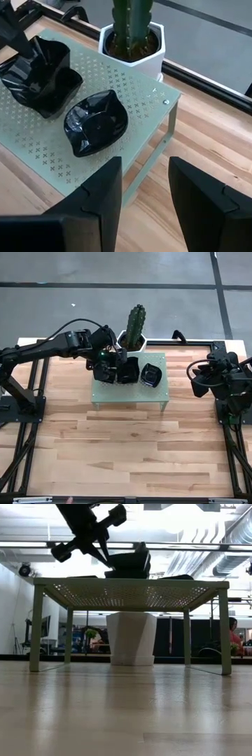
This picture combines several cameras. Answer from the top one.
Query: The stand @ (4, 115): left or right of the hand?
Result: left
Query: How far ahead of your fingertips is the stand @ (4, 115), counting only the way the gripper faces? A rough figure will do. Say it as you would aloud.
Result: twenty-six centimetres
